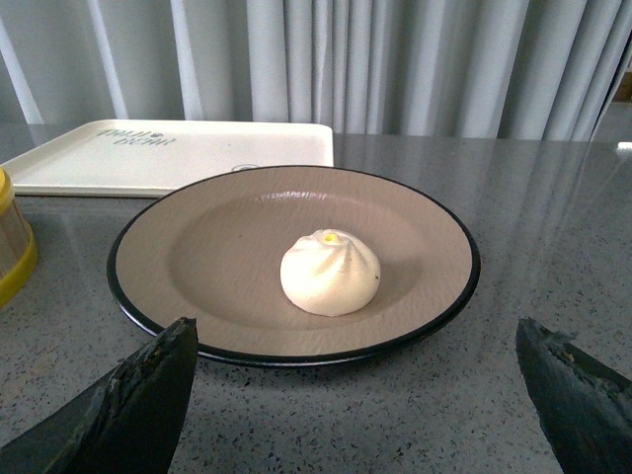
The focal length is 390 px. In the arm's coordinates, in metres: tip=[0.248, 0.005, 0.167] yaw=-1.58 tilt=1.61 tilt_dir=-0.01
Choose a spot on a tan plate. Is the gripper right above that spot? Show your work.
Tan plate: at (198, 247)
Going straight down, the gripper lands: below the image
Gap right in the image: about -0.090 m
Gap up in the image: about 0.157 m
Image right, in the arm's axes = (cos(yaw), sin(yaw)) = (cos(-1.58), sin(-1.58)) = (-0.009, -1.000)
Image up, in the arm's axes = (-sin(yaw), cos(yaw)) = (1.000, -0.009)
Move = gap right * image right + gap up * image up = -0.090 * (-0.009, -1.000) + 0.157 * (1.000, -0.009) = (0.158, 0.089) m
New position = tip + move = (0.248, 0.005) + (0.158, 0.089) = (0.406, 0.094) m
Length of the move = sqrt(0.158^2 + 0.089^2) = 0.181 m
Lined up (within 0.02 m)? 0.181 >= 0.02, so no
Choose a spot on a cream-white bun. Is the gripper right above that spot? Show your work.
Cream-white bun: at (331, 274)
Going straight down, the gripper lands: below the image
Gap right in the image: about -0.002 m
Gap up in the image: about 0.097 m
Image right, in the arm's axes = (cos(yaw), sin(yaw)) = (cos(-1.58), sin(-1.58)) = (-0.009, -1.000)
Image up, in the arm's axes = (-sin(yaw), cos(yaw)) = (1.000, -0.009)
Move = gap right * image right + gap up * image up = -0.002 * (-0.009, -1.000) + 0.097 * (1.000, -0.009) = (0.097, 0.001) m
New position = tip + move = (0.248, 0.005) + (0.097, 0.001) = (0.345, 0.006) m
Length of the move = sqrt(0.097^2 + 0.001^2) = 0.097 m
Lined up (within 0.02 m)? 0.097 >= 0.02, so no
